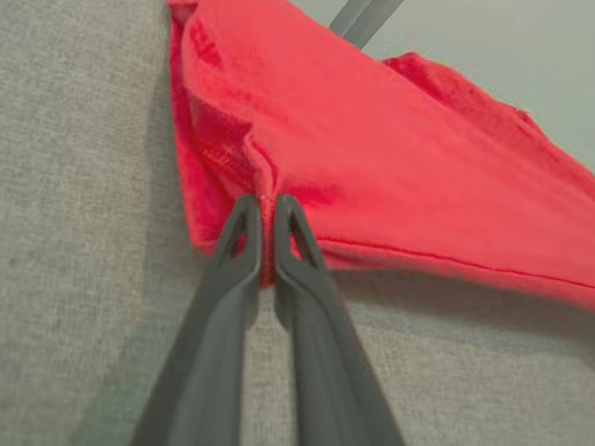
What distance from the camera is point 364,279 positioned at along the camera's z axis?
0.563 ft

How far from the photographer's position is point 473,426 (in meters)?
0.17

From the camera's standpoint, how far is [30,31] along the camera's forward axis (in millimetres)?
137

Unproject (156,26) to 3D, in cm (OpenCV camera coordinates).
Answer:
(-6.7, -9.5, 18.2)

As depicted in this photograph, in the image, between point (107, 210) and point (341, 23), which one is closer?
point (107, 210)

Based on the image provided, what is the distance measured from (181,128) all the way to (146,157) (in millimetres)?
18

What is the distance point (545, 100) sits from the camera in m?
0.75

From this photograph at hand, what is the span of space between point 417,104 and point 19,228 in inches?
9.62

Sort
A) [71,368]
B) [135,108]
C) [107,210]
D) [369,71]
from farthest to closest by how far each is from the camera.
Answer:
[369,71], [135,108], [107,210], [71,368]

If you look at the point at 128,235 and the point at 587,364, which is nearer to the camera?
the point at 128,235

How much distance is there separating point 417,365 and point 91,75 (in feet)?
0.55

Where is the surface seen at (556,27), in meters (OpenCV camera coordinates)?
(0.391, -0.296, 0.627)

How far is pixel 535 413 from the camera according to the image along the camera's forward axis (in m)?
0.19

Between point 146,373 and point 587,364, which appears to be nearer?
point 146,373

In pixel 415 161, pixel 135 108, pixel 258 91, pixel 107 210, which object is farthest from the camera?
pixel 415 161

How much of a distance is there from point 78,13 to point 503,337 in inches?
9.45

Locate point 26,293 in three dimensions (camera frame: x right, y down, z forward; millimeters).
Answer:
(-69, 18, 98)

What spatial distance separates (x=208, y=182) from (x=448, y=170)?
0.520 ft

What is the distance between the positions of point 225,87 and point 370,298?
0.346 feet

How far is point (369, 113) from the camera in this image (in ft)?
0.76

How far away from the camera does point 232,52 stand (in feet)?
0.62

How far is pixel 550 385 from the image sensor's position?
20.8cm

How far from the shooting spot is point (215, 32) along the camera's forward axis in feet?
0.62
